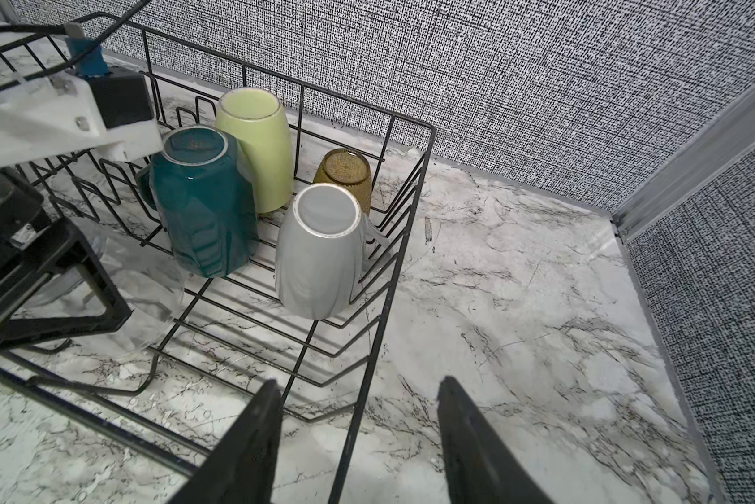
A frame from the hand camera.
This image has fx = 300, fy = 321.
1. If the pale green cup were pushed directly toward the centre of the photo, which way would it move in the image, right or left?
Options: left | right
right
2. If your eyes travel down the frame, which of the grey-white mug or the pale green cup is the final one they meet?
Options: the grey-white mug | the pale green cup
the grey-white mug
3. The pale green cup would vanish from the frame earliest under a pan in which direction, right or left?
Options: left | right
right
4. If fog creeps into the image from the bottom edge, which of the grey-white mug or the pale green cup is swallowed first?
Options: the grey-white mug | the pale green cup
the grey-white mug
